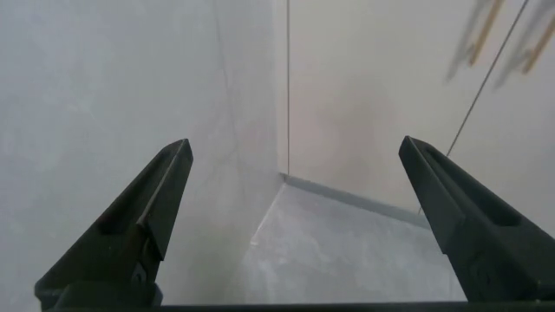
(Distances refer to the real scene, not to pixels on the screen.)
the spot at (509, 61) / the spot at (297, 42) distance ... 39.2 centimetres
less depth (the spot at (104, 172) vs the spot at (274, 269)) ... the spot at (104, 172)
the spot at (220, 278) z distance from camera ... 70.3 centimetres
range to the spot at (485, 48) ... 49.2 centimetres
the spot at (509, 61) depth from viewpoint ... 49.0 centimetres
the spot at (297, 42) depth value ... 61.7 centimetres
